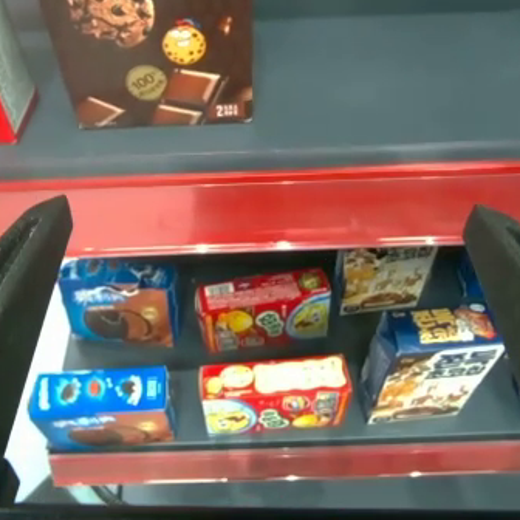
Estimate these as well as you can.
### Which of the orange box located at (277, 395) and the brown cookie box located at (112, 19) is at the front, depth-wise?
brown cookie box

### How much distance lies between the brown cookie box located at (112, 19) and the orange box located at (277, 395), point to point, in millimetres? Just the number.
361

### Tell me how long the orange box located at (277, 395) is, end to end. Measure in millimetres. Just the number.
140

